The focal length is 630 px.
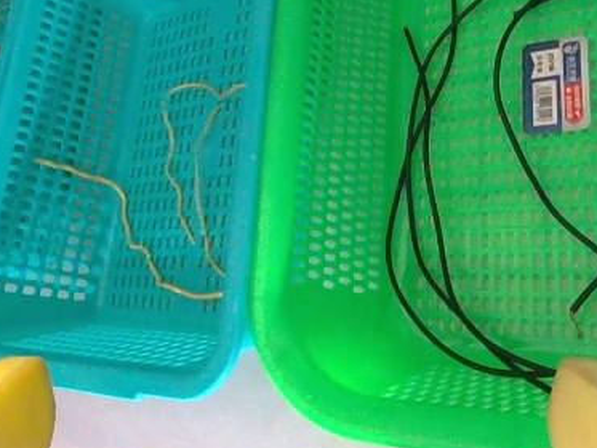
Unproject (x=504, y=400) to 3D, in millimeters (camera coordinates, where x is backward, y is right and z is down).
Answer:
(-268, 86, 73)

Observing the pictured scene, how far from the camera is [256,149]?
0.321 m

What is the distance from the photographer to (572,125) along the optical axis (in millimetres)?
333

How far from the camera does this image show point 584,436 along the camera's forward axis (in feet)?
0.288

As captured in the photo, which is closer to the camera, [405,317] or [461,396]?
[461,396]

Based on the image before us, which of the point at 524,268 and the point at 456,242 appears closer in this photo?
the point at 524,268

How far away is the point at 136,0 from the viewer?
0.546 meters

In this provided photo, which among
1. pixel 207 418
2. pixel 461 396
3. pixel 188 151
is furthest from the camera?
pixel 188 151

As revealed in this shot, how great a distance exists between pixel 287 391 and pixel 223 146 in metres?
0.230

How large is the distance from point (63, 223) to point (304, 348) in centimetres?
28.1

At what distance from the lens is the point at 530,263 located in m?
0.335

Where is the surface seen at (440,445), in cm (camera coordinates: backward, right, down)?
(-25.1, 5.5, 8.5)

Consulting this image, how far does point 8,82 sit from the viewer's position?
0.477 m

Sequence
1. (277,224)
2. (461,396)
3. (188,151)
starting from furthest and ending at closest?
(188,151) > (277,224) > (461,396)

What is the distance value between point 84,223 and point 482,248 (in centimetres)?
32.1

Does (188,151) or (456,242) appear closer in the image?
(456,242)

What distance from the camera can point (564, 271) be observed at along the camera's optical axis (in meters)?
0.325

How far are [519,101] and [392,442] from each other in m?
0.202

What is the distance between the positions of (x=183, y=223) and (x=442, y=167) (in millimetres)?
203

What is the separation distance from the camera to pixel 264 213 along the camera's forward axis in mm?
318

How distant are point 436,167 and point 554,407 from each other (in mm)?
288

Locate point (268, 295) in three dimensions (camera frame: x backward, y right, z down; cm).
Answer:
(-31.0, -1.5, 3.4)

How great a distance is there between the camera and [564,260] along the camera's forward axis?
32.6 centimetres
